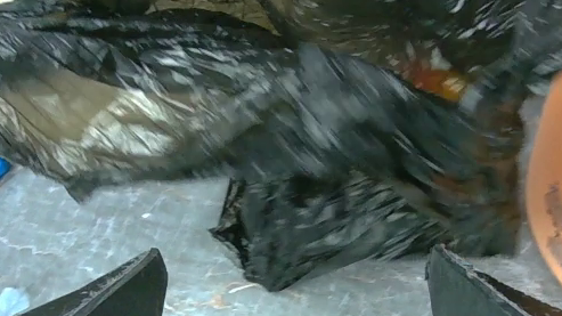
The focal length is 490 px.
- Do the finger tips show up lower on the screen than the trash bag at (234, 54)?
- yes
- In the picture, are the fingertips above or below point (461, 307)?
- above
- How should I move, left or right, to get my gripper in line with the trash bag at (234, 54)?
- left
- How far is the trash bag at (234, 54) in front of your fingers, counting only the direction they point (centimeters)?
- 9.2 centimeters
